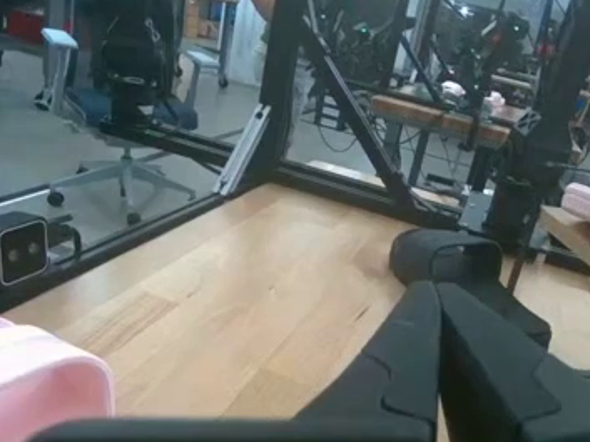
Is the black slide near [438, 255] inside a full-height crop that spans from the image's right edge to the gripper?
Yes

If you stood where the camera is, facing the same way, which way, right or left, would you turn your head to look straight at the black slide?
Right

